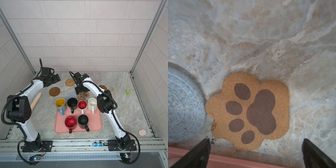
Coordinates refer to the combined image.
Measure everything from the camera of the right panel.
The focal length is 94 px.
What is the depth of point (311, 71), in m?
0.13
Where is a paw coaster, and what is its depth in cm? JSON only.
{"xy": [249, 110], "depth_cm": 13.6}
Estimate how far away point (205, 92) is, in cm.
13.5
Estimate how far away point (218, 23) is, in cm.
11.3
